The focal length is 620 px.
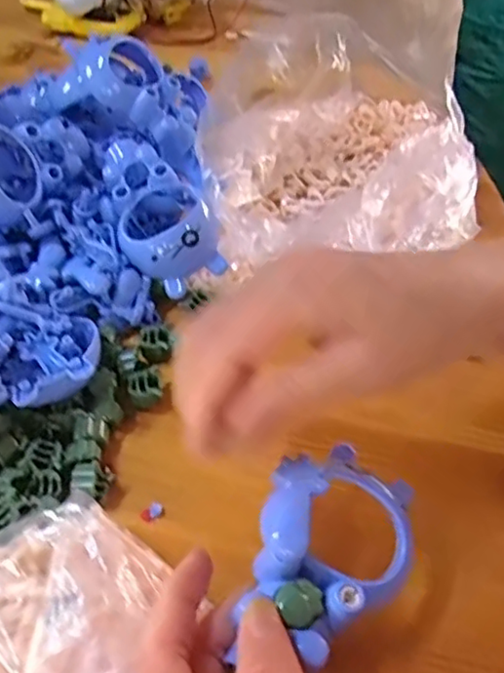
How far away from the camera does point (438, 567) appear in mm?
262

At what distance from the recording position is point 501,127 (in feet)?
4.661

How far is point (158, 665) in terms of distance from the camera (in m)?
0.190

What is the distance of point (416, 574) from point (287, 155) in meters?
0.317

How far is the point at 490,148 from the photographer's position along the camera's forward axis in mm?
1407

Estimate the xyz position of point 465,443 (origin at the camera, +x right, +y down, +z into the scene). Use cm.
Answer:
(10.4, 5.3, 30.6)

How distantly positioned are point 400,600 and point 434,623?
0.050 ft

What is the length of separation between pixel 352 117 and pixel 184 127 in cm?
14.8

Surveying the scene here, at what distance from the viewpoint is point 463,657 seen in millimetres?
240

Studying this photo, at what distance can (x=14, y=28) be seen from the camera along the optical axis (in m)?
0.720

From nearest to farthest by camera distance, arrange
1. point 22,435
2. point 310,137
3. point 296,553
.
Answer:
point 296,553
point 22,435
point 310,137

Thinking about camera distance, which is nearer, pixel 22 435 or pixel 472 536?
pixel 472 536

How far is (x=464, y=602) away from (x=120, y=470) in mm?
166

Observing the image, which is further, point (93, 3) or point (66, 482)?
point (93, 3)

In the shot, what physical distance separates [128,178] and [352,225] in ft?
0.453

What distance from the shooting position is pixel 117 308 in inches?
13.81

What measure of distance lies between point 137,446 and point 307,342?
136 millimetres

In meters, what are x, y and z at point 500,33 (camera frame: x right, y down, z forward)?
(0.500, -0.608, 1.301)

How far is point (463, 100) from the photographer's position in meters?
1.406

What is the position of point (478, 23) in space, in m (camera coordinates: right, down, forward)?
(0.453, -0.627, 1.297)

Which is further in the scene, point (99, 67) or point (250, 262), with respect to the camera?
point (99, 67)

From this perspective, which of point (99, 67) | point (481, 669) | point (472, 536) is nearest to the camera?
point (481, 669)

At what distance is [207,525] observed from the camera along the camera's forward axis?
0.283 m
